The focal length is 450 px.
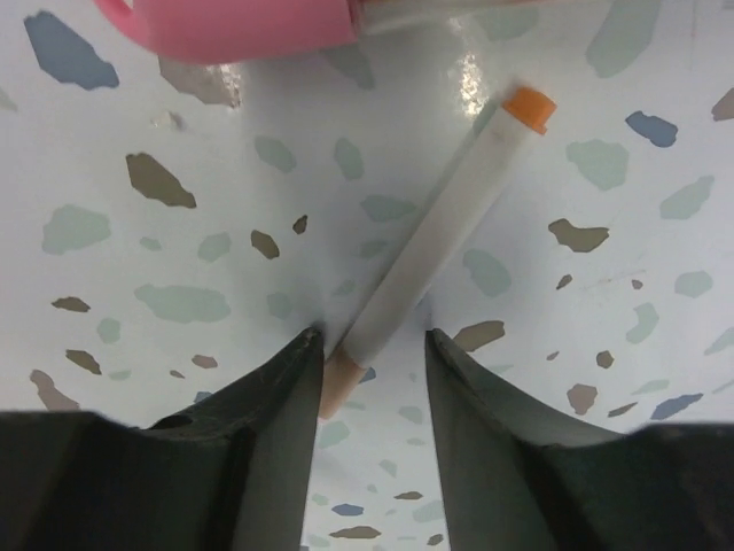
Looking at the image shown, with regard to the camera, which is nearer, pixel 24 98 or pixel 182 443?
pixel 182 443

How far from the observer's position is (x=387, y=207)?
0.409 ft

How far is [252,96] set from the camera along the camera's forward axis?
105mm

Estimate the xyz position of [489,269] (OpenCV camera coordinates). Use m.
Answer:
(0.035, -0.004, 0.140)

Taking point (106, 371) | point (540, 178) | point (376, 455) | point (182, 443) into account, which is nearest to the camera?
point (182, 443)

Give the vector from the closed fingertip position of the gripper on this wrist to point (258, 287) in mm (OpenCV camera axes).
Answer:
(-34, -16, -11)

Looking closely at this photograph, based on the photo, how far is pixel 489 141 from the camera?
0.115m

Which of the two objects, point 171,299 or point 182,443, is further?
point 171,299

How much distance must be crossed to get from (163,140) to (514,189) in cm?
9.2

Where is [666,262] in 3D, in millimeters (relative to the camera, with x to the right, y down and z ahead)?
(93, -6, 142)

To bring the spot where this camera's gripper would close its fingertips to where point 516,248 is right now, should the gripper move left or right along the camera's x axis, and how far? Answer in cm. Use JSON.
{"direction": "right", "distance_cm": 4.4}

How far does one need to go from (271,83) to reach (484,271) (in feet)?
0.264

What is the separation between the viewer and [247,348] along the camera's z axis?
15.3 cm

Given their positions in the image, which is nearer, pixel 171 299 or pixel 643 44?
pixel 643 44

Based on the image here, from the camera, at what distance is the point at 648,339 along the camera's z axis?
164mm

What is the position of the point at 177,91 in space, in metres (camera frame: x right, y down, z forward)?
(-0.046, -0.044, 0.103)

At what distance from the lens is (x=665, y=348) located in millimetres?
167

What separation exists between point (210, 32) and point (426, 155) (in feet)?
0.207

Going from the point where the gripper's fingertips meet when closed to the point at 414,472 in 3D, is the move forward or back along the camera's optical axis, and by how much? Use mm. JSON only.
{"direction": "forward", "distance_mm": 57}

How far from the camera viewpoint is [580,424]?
7.9 centimetres

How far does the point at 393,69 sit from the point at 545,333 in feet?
0.337

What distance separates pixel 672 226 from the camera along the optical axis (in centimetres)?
13.5

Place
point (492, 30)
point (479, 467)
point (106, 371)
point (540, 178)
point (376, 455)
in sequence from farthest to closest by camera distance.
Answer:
point (376, 455) → point (106, 371) → point (540, 178) → point (492, 30) → point (479, 467)

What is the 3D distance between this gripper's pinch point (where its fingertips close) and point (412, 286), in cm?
2.4

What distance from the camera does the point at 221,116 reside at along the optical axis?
0.107 metres
